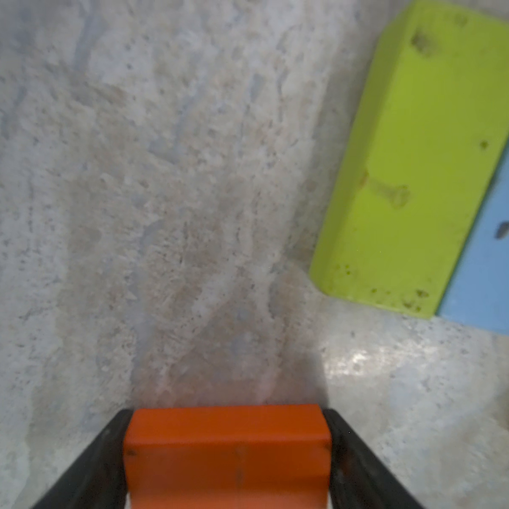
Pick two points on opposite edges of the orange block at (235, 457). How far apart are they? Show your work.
Real size ≈ 5.8 cm
Edges: (124, 460), (330, 456)
Size in the image = sqrt((330 - 124)^2 + (460 - 456)^2) = 206 px
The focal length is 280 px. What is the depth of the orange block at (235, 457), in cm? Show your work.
Distance from the camera = focal length * real size / size in the image = 280 * 5.8 / 206 = 7.9 cm
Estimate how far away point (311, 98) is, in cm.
7.2
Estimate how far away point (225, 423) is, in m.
0.084
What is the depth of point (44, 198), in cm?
7.8
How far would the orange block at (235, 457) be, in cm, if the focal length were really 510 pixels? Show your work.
Distance from the camera = focal length * real size / size in the image = 510 * 5.8 / 206 = 14.4 cm
